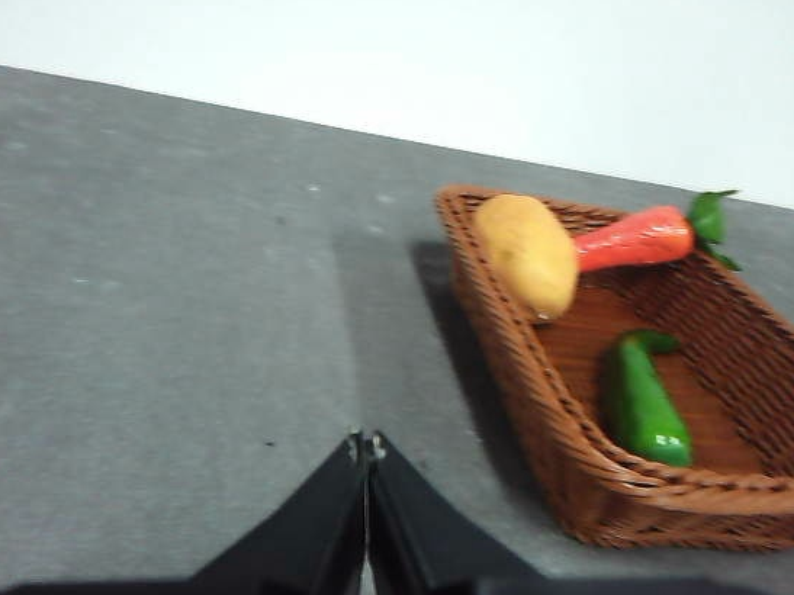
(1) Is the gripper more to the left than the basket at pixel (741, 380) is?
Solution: yes
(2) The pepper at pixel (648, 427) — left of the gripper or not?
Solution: no
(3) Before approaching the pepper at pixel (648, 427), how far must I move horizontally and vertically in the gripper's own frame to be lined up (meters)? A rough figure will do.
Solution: Move the gripper 0.13 m right and 0.08 m down.
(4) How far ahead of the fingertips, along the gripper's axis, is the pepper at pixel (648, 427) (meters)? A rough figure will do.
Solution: The pepper at pixel (648, 427) is 0.15 m ahead.
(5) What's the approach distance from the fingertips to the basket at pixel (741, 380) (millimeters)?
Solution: Estimated 235 mm.
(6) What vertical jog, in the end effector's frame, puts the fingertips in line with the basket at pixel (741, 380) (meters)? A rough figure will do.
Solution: For the arm to point straight at the basket at pixel (741, 380), its up/down shift in the end effector's frame is 0.10 m down.
